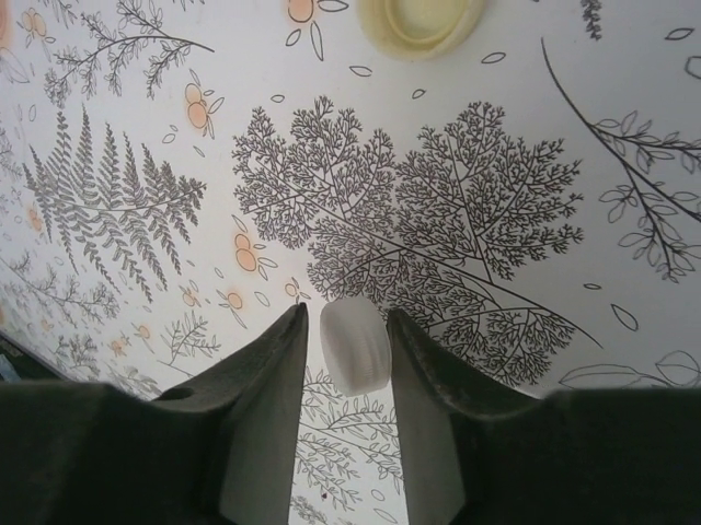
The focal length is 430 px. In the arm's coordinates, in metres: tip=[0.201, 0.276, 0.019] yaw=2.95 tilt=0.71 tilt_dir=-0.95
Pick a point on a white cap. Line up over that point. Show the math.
White cap: at (356, 348)
Going straight down, the gripper lands at: (347, 316)
Gap right in the image ≈ 0.010 m
Gap up in the image ≈ -0.005 m
Image right, in the arm's axes = (cos(yaw), sin(yaw)) = (cos(2.95), sin(2.95)) = (-0.982, 0.190)
Image up, in the arm's axes = (-sin(yaw), cos(yaw)) = (-0.190, -0.982)
Move = gap right × image right + gap up × image up = 0.010 × (-0.982, 0.190) + (-0.005) × (-0.190, -0.982) = (-0.009, 0.007) m
New position = tip + move = (0.201, 0.276) + (-0.009, 0.007) = (0.192, 0.283) m
Distance to move = √((-0.009)² + 0.007²) = 0.011 m
Lined up to begin with (within 0.02 m)? 0.011 < 0.02, so yes
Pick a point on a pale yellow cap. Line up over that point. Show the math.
Pale yellow cap: at (425, 20)
Going straight down, the gripper lands at: (347, 316)
Gap right in the image ≈ 0.019 m
Gap up in the image ≈ 0.090 m
Image right, in the arm's axes = (cos(yaw), sin(yaw)) = (cos(2.95), sin(2.95)) = (-0.982, 0.190)
Image up, in the arm's axes = (-sin(yaw), cos(yaw)) = (-0.190, -0.982)
Move = gap right × image right + gap up × image up = 0.019 × (-0.982, 0.190) + 0.090 × (-0.190, -0.982) = (-0.036, -0.085) m
New position = tip + move = (0.201, 0.276) + (-0.036, -0.085) = (0.165, 0.191) m
Distance to move = √((-0.036)² + (-0.085)²) = 0.092 m
Lined up to begin with (within 0.02 m)? 0.092 ≥ 0.02, so no
